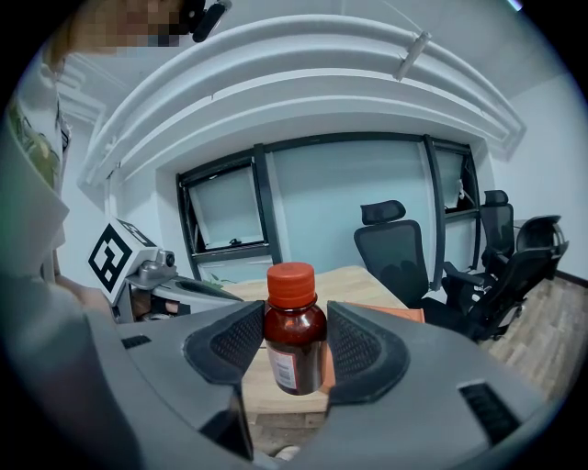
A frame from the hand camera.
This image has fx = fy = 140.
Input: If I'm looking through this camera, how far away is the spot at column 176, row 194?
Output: 113.5 centimetres
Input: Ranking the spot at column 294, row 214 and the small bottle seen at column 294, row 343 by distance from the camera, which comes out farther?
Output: The spot at column 294, row 214
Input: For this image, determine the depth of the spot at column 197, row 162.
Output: 104.9 centimetres
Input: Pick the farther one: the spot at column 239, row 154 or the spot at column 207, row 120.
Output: The spot at column 239, row 154
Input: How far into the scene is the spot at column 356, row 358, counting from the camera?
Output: 6.6 centimetres
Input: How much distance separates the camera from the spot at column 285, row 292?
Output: 9.2 centimetres
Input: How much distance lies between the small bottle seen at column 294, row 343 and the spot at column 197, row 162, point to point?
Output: 153.3 centimetres
